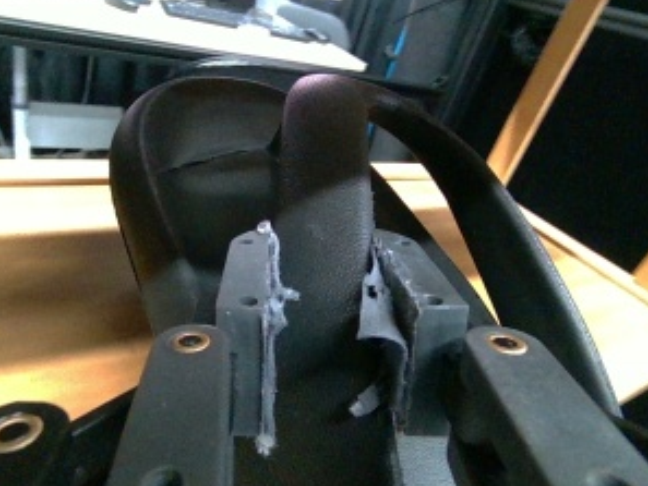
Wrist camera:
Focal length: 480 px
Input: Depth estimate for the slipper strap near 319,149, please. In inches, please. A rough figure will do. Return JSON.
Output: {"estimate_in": 5}
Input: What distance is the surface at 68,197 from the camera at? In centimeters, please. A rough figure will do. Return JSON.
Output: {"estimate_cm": 23}
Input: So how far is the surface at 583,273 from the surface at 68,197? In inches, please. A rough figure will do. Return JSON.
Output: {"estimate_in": 13}
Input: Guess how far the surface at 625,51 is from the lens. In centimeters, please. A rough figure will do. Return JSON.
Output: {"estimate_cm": 105}
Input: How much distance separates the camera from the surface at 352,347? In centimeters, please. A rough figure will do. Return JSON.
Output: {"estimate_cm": 9}
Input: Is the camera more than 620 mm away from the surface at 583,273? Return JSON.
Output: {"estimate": false}
